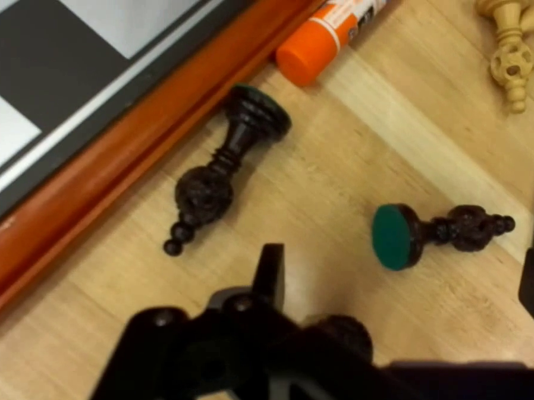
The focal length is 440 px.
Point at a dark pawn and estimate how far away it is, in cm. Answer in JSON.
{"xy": [260, 119], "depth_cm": 16.5}
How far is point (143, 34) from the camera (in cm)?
16.6
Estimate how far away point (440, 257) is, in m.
0.20
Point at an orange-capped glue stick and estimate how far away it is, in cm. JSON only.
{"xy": [310, 49], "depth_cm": 18.2}
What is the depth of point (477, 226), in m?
0.19
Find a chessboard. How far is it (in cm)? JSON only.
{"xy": [53, 61], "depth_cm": 15.4}
